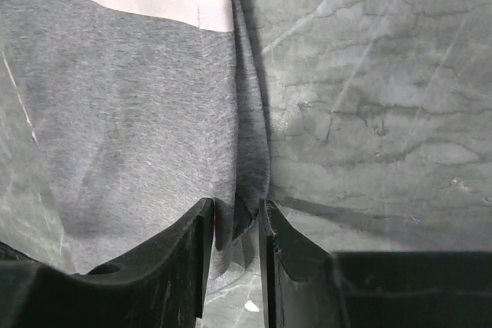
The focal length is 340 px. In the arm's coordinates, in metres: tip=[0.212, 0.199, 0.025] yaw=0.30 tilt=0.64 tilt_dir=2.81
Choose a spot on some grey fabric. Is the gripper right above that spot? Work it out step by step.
Grey fabric: pixel (144, 106)
Where the gripper would land: (251, 192)
Error right in the image: about -0.058 m
Error up in the image: about 0.032 m
Image right, in the arm's axes = (cos(yaw), sin(yaw)) = (cos(0.30), sin(0.30)) = (0.955, 0.296)
Image up, in the arm's axes = (-sin(yaw), cos(yaw)) = (-0.296, 0.955)
Move = error right * image right + error up * image up = -0.058 * (0.955, 0.296) + 0.032 * (-0.296, 0.955) = (-0.065, 0.013) m
New position = tip + move = (0.212, 0.199) + (-0.065, 0.013) = (0.147, 0.212) m
Length of the move = sqrt((-0.065)^2 + 0.013^2) = 0.066 m
Lined up (within 0.02 m)? 0.066 >= 0.02, so no
